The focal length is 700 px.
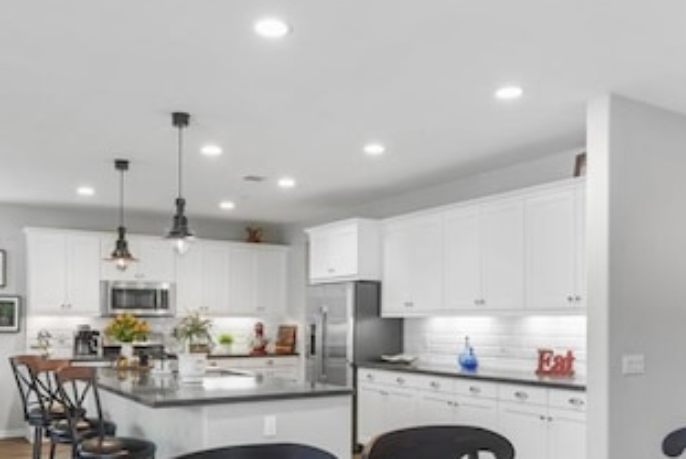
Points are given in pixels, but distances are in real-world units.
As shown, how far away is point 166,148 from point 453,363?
3263mm

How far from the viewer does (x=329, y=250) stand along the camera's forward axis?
7571 mm

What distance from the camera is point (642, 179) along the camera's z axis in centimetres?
418

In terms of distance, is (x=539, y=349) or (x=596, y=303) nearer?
(x=596, y=303)

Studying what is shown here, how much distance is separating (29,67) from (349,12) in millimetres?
1785

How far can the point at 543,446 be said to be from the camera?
481 cm

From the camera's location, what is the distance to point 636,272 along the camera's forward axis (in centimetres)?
409

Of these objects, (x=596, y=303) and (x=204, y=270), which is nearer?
(x=596, y=303)

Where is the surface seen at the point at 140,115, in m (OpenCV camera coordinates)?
(-1.29, -0.70, 4.66)

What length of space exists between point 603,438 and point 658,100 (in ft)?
6.53

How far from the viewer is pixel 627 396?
394cm

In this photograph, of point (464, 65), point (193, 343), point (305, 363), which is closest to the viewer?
point (464, 65)

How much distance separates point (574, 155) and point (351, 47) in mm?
2692

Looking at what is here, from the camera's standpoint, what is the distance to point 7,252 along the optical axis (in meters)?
8.06

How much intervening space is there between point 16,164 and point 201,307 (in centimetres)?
335

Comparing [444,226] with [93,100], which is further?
[444,226]

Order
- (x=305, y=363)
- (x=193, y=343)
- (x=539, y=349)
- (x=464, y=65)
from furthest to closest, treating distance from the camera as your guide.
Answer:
1. (x=305, y=363)
2. (x=539, y=349)
3. (x=193, y=343)
4. (x=464, y=65)

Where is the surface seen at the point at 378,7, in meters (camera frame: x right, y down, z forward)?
(0.15, -0.91, 3.08)

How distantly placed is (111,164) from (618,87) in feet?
13.3

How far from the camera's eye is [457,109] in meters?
4.47

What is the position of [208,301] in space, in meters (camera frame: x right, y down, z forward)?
(-1.71, 0.94, 8.98)

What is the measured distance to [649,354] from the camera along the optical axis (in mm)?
4086

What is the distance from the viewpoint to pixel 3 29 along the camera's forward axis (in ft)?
11.0
